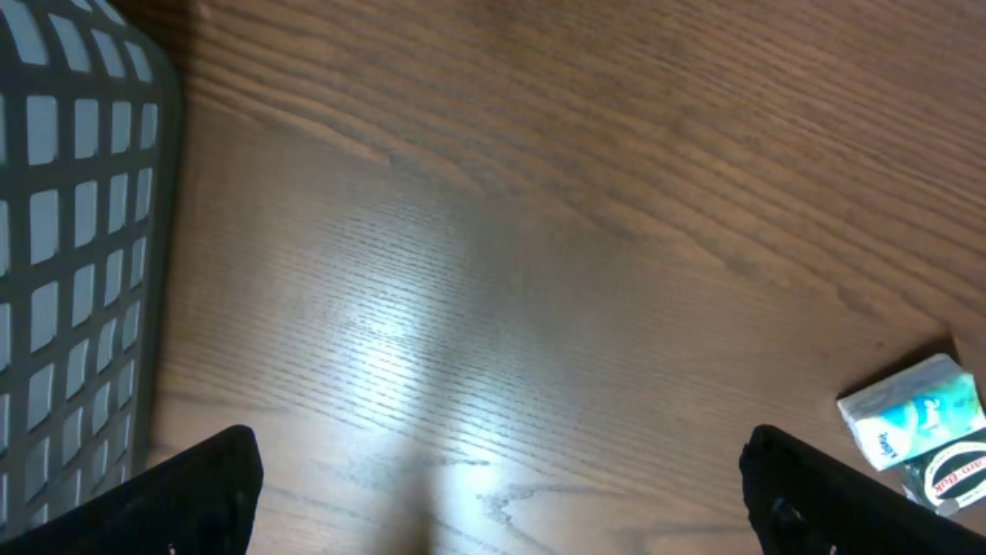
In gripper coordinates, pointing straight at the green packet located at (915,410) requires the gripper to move down.
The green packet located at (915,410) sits 325 millimetres from the camera.
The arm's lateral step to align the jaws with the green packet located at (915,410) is 276 millimetres to the right.
